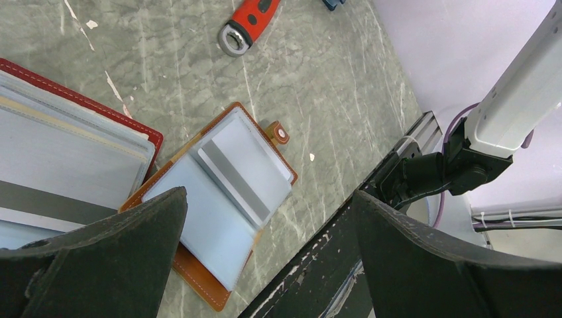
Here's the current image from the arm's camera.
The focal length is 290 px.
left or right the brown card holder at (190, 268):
left
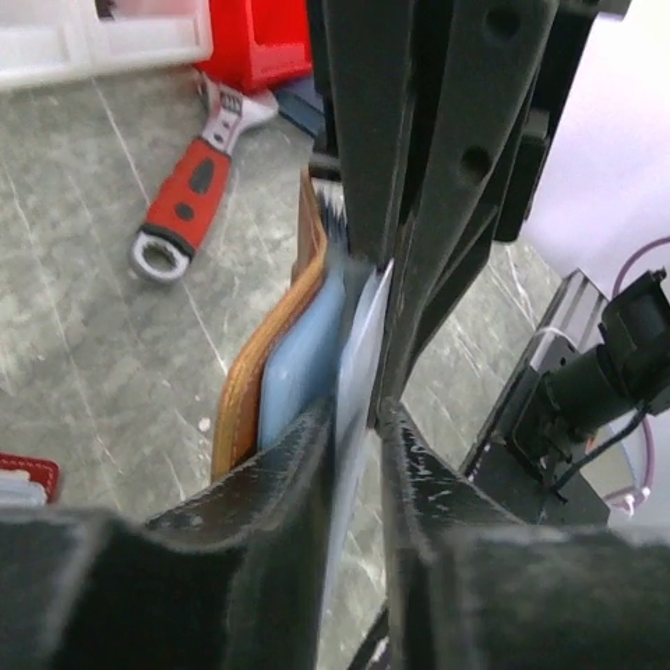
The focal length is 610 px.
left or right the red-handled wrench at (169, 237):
left
